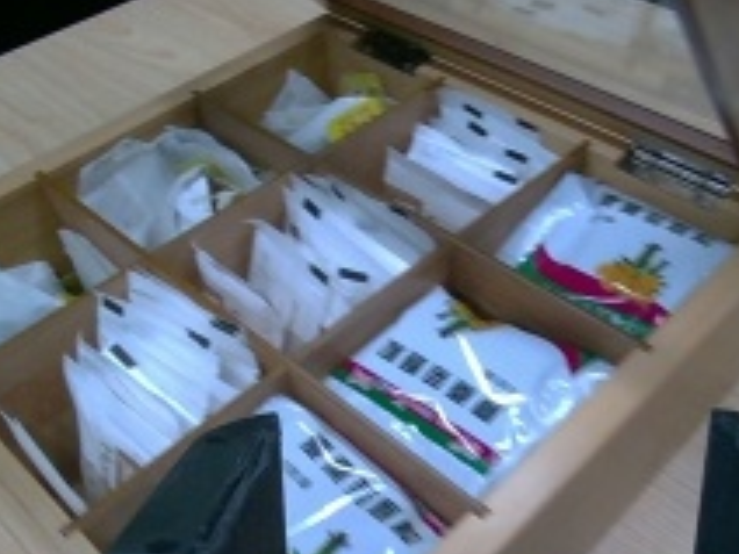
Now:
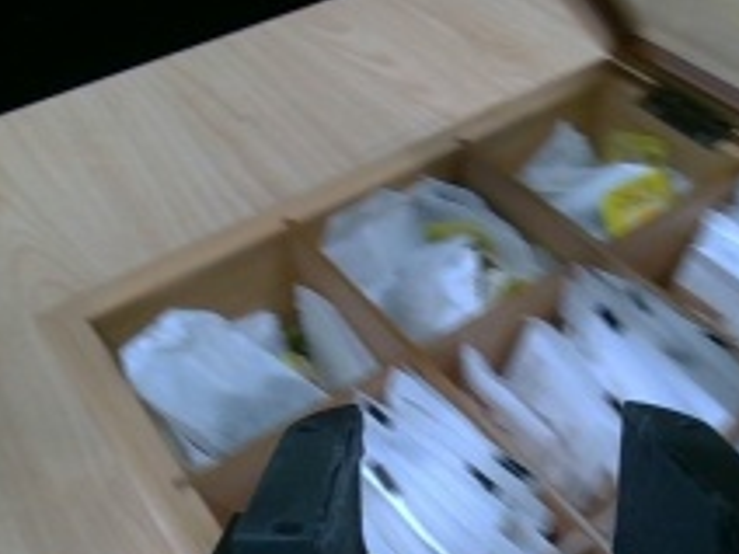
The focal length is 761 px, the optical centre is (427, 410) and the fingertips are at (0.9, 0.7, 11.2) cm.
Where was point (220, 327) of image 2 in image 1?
out of view
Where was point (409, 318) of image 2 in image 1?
[155, 240]
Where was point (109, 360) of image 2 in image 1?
out of view
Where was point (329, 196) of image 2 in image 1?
[79, 149]
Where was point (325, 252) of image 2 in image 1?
[83, 201]
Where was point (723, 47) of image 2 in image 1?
out of view
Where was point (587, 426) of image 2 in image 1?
[302, 297]
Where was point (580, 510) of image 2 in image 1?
[287, 352]
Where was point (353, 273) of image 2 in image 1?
[112, 216]
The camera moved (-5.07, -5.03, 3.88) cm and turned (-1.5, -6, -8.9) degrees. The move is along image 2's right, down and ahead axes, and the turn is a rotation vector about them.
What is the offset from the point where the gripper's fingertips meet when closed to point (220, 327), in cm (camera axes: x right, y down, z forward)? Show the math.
Same point in image 1: out of view, so can't triangulate
Depth by eye ≈ 23.1 cm
Right of the camera = (x - centre x) · depth / focal length = (220 - 427) · 23.1 / 761 = -6.3 cm
Down from the camera = (y - centre y) · depth / focal length = (327 - 410) · 23.1 / 761 = -2.5 cm
From the fingertips = (right, down, depth) - fingertips = (-6.3, -2.5, 23.1) - (0.9, 0.7, 11.2) = (-7.2, -3.2, 11.9) cm
Between the fingers? no
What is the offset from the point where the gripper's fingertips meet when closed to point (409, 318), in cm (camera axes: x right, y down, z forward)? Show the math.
Same point in image 1: (155, 240)
Lens distortion: small
Corrected for the turn = (155, 240) rotated by (1.5, 6, 8.9) degrees = (270, 191)
Shift in x = 270 - 409 = -139 px
Pixels from centre = 270 - 427 = -157 px
Depth = (focal length · move right - pixels from centre · move ahead) / shift = (761 · (-5.07) - (-157) · 3.88) / (-139) = (-3858.27 - (-609.16)) / (-139) = -3249.11 / (-139) = 23.4 cm
Right of the camera = (x - centre x) · depth / focal length = (409 - 427) · 23.4 / 761 = -0.6 cm
Down from the camera = (y - centre y) · depth / focal length = (318 - 410) · 23.4 / 761 = -2.8 cm
From the fingertips = (right, down, depth) - fingertips = (-0.6, -2.8, 23.4) - (0.9, 0.7, 11.2) = (-1.5, -3.5, 12.2) cm
Between the fingers? no
